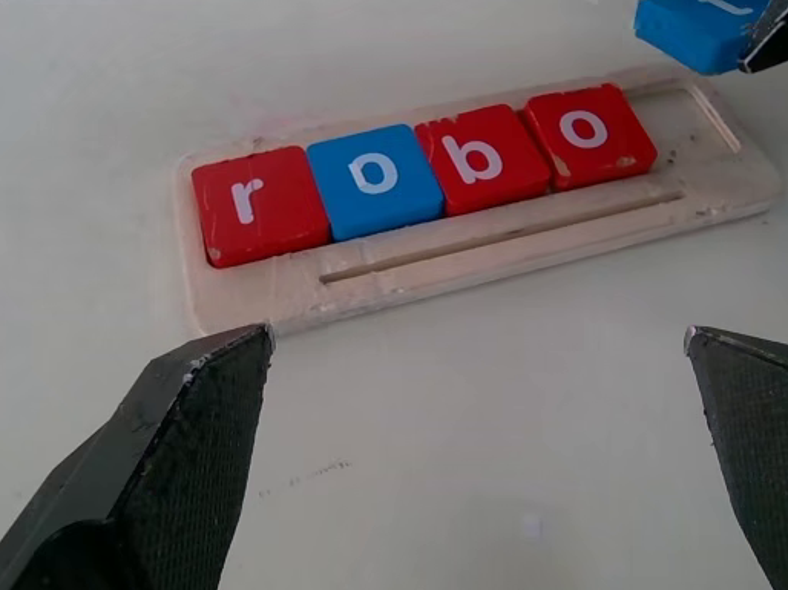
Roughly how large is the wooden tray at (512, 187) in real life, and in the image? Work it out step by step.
Actual size ≈ 17.4 cm
Opposite edges: (182, 253), (748, 140)
Size in the image = √((748 − 182)² + (253 − 140)²) = 577 px
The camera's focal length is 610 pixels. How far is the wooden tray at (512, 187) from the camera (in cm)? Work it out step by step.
Depth = focal length × actual size / size in the image = 610 × 17.4 / 577 = 18.4 cm
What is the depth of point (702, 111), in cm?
20.0
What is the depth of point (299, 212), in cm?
15.9
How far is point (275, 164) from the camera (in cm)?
16.6
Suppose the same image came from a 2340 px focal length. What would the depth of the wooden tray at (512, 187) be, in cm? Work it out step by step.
Depth = focal length × actual size / size in the image = 2340 × 17.4 / 577 = 70.6 cm
